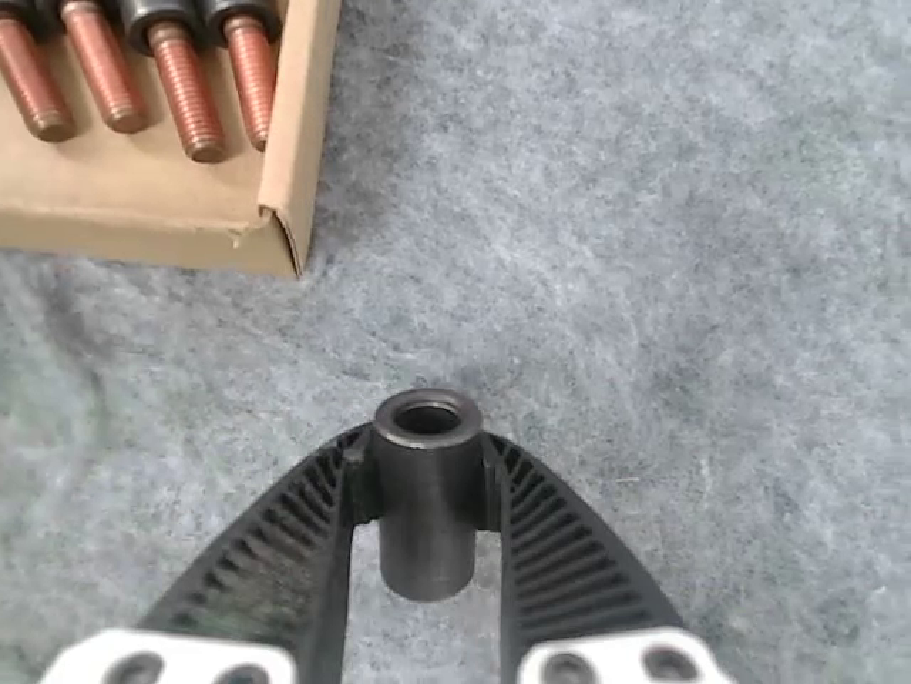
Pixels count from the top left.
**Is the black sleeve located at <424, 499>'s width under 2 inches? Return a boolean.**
true

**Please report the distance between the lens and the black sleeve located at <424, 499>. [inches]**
about 4.5 inches

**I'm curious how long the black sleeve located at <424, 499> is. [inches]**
about 1.6 inches

